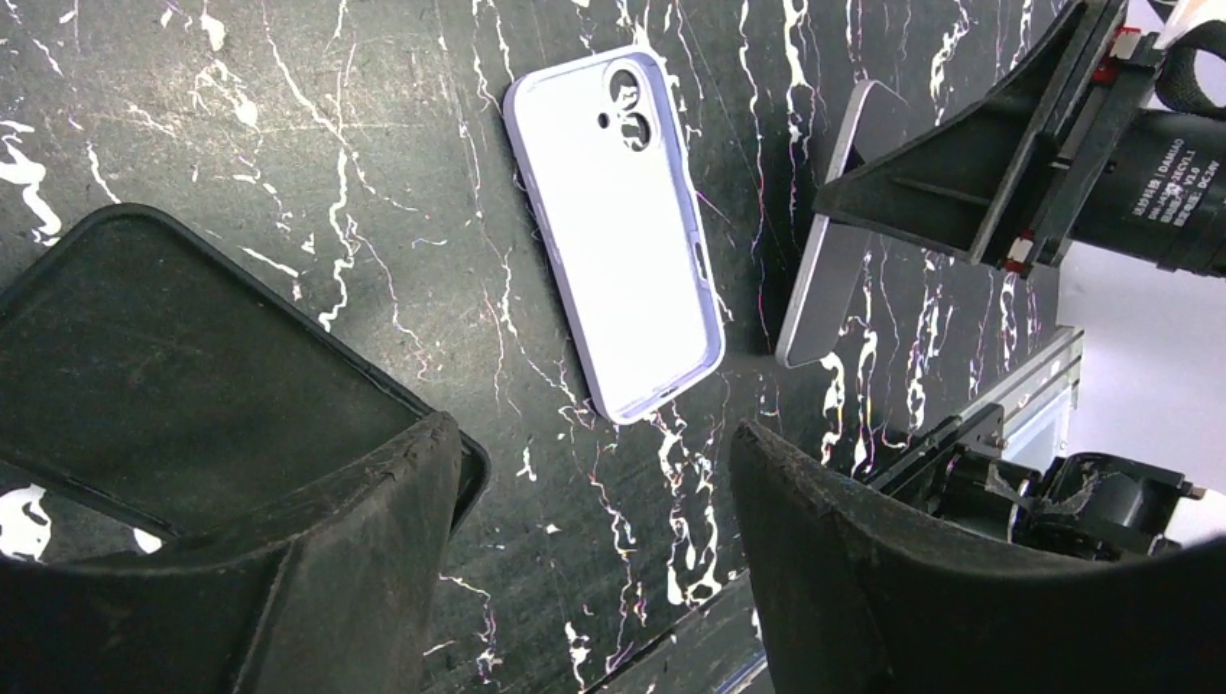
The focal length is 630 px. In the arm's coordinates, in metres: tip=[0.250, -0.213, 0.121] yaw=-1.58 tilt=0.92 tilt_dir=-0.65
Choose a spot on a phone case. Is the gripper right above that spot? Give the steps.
Phone case: pixel (619, 260)
Going straight down, the gripper lands at: (421, 359)
Error right in the image ≈ 0.090 m
Error up in the image ≈ 0.034 m
Image right, in the arm's axes = (cos(yaw), sin(yaw)) = (cos(-1.58), sin(-1.58)) = (-0.009, -1.000)
Image up, in the arm's axes = (-sin(yaw), cos(yaw)) = (1.000, -0.009)
Move = error right * image right + error up * image up = 0.090 * (-0.009, -1.000) + 0.034 * (1.000, -0.009) = (0.033, -0.090) m
New position = tip + move = (0.250, -0.213) + (0.033, -0.090) = (0.283, -0.303) m
Length of the move = sqrt(0.033^2 + (-0.090)^2) = 0.096 m
Lined up (within 0.02 m)? 0.096 >= 0.02, so no
